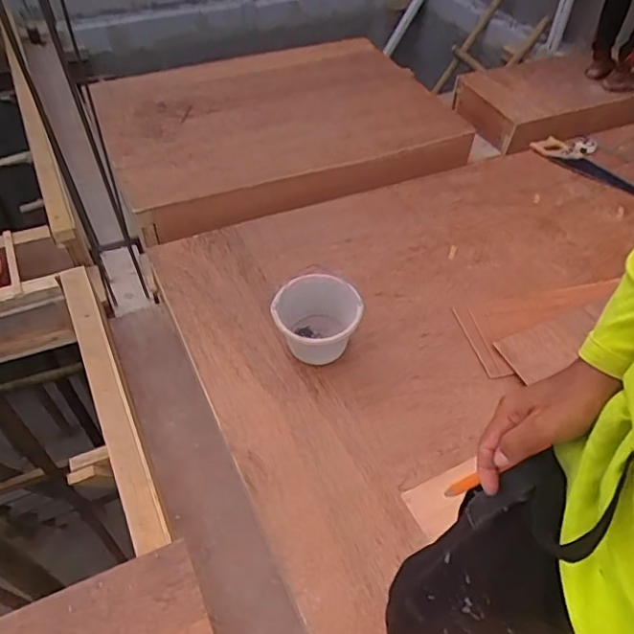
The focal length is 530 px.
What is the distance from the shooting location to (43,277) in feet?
5.912

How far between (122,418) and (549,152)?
7.250ft

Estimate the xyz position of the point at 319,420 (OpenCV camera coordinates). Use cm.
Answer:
(0.6, 27.6, 142.2)

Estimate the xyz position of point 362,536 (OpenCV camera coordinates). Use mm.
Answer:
(106, 510, 1240)

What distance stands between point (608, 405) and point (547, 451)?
0.217 feet

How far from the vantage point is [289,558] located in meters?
1.198

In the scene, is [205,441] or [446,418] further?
[205,441]

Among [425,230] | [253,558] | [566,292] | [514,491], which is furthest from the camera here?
[425,230]

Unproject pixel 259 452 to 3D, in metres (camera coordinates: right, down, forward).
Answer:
(-0.147, 0.343, 1.351)

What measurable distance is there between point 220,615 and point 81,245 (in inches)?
55.12

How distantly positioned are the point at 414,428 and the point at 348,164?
57.43 inches

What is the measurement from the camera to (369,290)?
1782 millimetres

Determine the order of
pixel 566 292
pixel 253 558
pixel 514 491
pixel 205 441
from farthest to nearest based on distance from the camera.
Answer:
pixel 566 292
pixel 205 441
pixel 253 558
pixel 514 491

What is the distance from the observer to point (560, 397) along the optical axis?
0.448m

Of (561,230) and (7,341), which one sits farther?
(561,230)

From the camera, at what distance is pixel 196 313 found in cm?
165.9

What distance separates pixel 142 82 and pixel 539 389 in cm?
253.5

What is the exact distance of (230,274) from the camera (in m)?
1.830

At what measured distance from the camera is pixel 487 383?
1519mm

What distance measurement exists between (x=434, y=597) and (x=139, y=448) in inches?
38.11

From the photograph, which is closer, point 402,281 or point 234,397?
point 234,397

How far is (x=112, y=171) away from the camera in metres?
2.151

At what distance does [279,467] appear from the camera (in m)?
1.343
